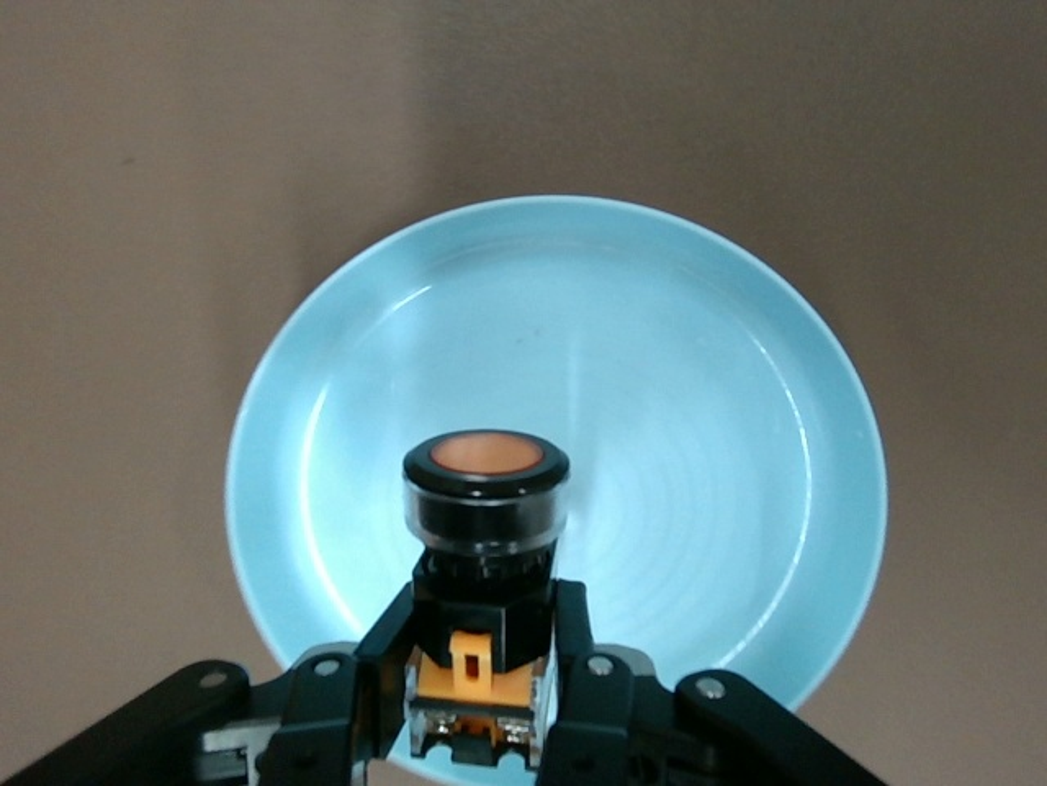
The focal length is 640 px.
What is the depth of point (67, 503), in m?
0.204
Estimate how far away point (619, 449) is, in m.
0.185
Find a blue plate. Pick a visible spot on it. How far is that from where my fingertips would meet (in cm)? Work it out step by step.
Where the fingertips would meet: pixel (488, 640), depth ≈ 16.4 cm
Blue plate: pixel (606, 328), depth ≈ 17.5 cm
Forward = object depth − fingertip depth = 17.5 − 16.4 = 1.1 cm
Right of the fingertips ≈ 3.2 cm
Down from the fingertips ≈ -8.2 cm
Straight-line distance = √(forward² + right² + down²) = √(1.1² + 3.2² + (-8.2)²) = 8.9 cm
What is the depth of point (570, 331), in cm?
17.6
